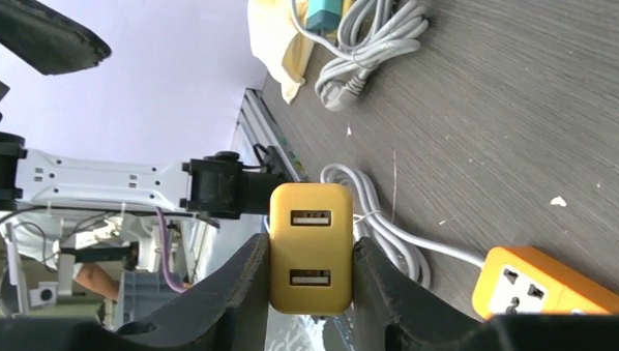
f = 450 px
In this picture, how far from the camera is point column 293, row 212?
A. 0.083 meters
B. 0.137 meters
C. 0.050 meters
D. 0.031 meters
B
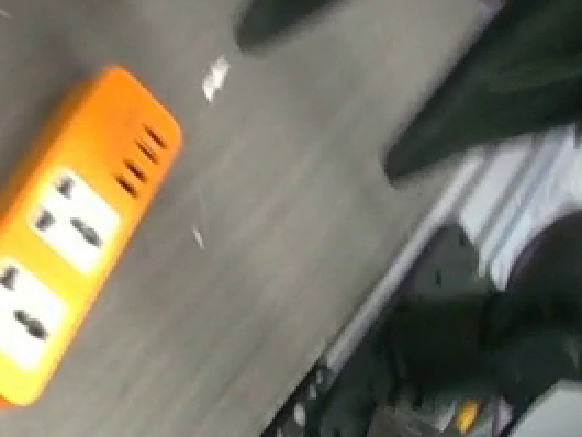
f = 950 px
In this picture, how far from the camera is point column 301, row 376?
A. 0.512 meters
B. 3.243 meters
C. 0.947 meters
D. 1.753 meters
A
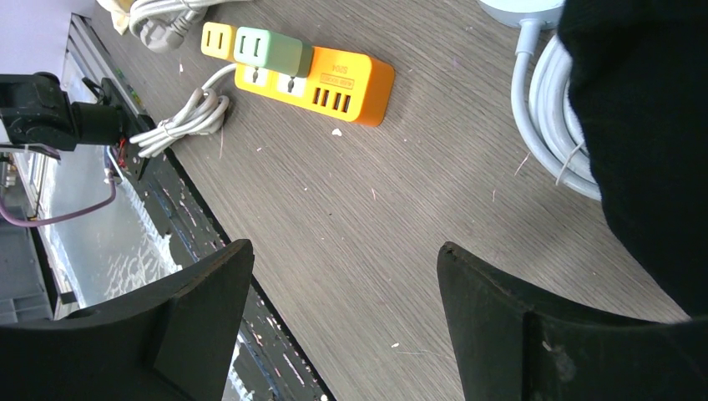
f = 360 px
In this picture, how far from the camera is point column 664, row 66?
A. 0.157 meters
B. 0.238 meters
A
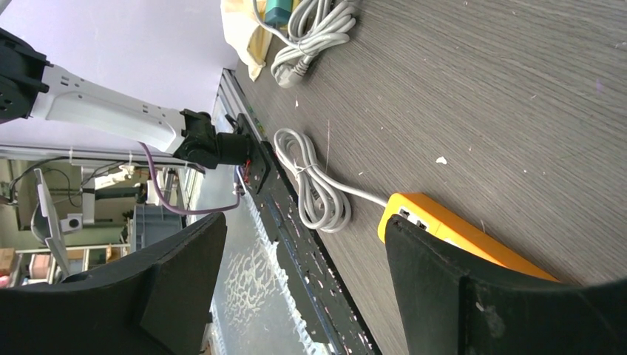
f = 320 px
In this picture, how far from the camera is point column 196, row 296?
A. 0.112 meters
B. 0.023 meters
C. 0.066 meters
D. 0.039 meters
A
